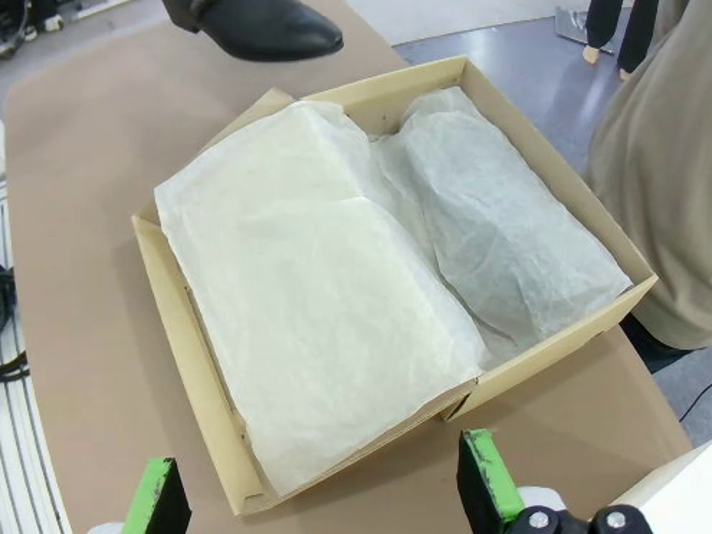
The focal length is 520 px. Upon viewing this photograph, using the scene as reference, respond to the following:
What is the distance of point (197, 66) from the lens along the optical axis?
0.713 meters

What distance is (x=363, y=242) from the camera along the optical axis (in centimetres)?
37.5

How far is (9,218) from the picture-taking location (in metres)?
0.607

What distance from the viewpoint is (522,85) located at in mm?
1780

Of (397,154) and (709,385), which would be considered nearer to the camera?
(397,154)

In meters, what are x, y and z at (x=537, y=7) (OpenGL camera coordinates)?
(0.807, 1.129, -2.020)

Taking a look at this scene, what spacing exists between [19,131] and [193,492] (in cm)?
63.9

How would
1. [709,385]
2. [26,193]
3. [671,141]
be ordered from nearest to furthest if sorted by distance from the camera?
[671,141] < [26,193] < [709,385]

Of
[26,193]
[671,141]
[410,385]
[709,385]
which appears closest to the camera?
[410,385]

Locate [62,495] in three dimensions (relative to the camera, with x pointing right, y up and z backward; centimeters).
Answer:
(-28.5, -22.4, -42.4)

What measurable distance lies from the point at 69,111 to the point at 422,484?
71.8 cm

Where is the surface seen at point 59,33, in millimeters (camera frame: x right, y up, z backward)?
(-1453, 1188, -2153)

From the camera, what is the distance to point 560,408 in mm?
432

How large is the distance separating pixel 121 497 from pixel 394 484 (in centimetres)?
25.3

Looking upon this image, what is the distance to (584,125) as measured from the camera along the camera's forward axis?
1666mm

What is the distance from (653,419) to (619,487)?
0.233 ft

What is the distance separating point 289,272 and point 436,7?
205.2 cm

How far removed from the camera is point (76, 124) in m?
0.686

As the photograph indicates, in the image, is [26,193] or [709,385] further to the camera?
[709,385]

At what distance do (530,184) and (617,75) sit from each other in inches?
67.49

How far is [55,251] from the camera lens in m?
0.572

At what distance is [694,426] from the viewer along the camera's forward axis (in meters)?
1.161

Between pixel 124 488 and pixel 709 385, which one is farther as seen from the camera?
pixel 709 385
